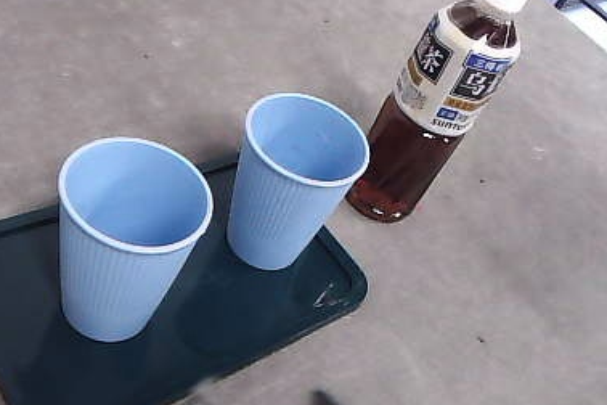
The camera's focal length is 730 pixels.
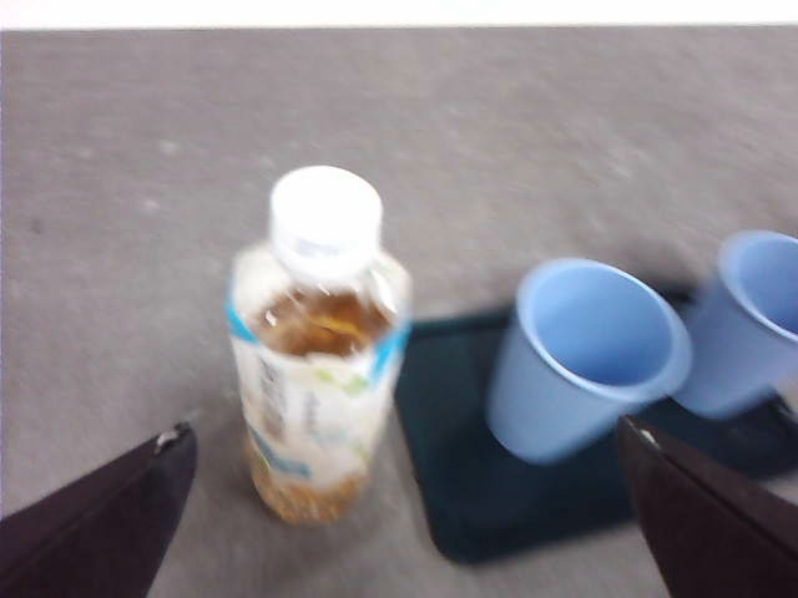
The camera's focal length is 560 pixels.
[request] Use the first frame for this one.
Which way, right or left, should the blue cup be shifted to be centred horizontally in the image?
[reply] Right
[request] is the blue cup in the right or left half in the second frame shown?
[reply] Right
